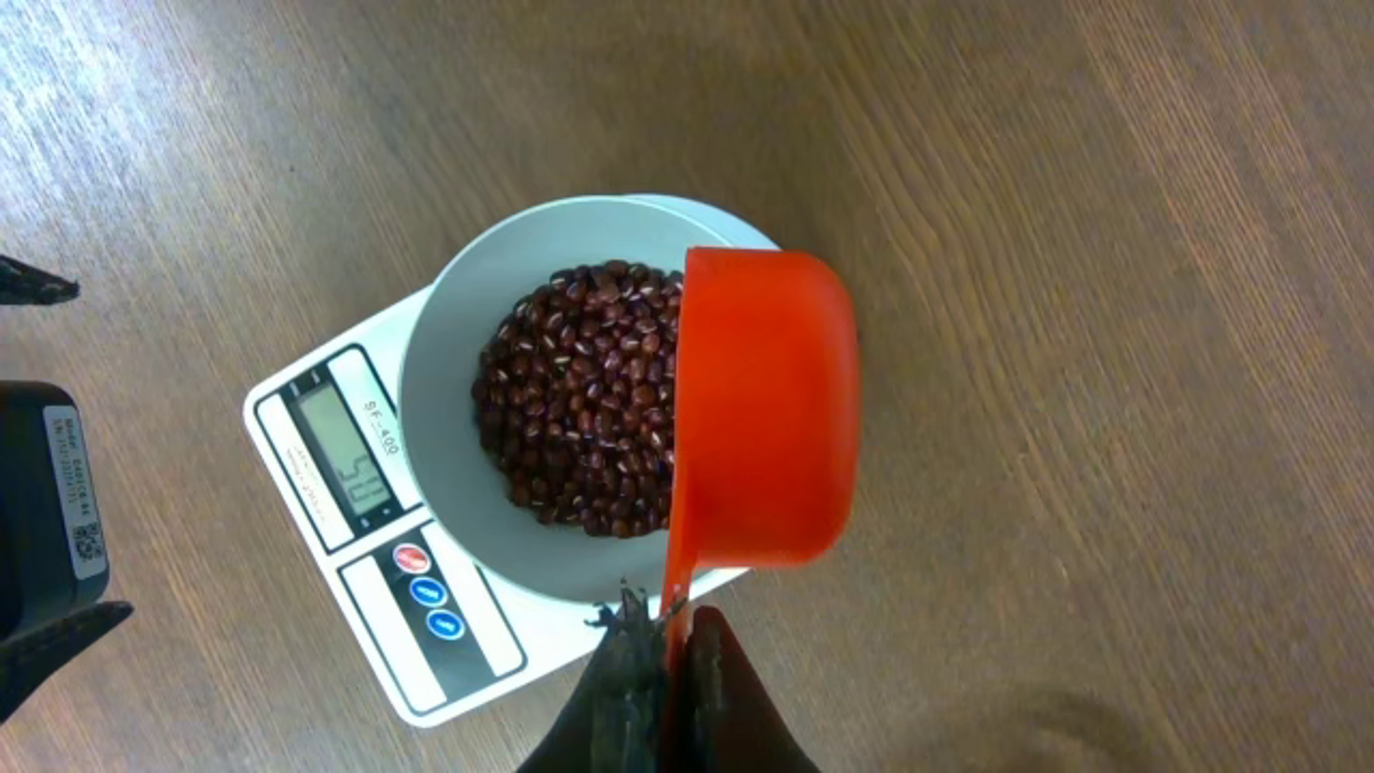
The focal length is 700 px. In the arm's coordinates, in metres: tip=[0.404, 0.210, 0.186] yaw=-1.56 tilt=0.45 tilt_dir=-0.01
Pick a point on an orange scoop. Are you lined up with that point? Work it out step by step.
Orange scoop: pixel (765, 443)
Spot straight below the gripper: (678, 495)
Gap right in the image: about 0.011 m
Gap up in the image: about 0.027 m
Image right, in the arm's axes = (cos(yaw), sin(yaw)) = (cos(-1.56), sin(-1.56)) = (0.011, -1.000)
Image up, in the arm's axes = (-sin(yaw), cos(yaw)) = (1.000, 0.011)
Move = gap right * image right + gap up * image up = 0.011 * (0.011, -1.000) + 0.027 * (1.000, 0.011) = (0.027, -0.011) m
Goal = tip + move = (0.404, 0.210) + (0.027, -0.011) = (0.431, 0.199) m
Distance to move = sqrt(0.027^2 + (-0.011)^2) = 0.029 m
Lined up (within 0.02 m)? 0.029 >= 0.02, so no
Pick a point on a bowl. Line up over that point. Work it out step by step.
Bowl: pixel (589, 228)
Spot straight below the gripper: (678, 495)
Gap right in the image: about -0.029 m
Gap up in the image: about 0.087 m
Image right, in the arm's axes = (cos(yaw), sin(yaw)) = (cos(-1.56), sin(-1.56)) = (0.011, -1.000)
Image up, in the arm's axes = (-sin(yaw), cos(yaw)) = (1.000, 0.011)
Move = gap right * image right + gap up * image up = -0.029 * (0.011, -1.000) + 0.087 * (1.000, 0.011) = (0.087, 0.030) m
Goal = tip + move = (0.404, 0.210) + (0.087, 0.030) = (0.491, 0.240) m
Distance to move = sqrt(0.087^2 + 0.030^2) = 0.092 m
Lined up before the move (within 0.02 m)? 0.092 >= 0.02, so no
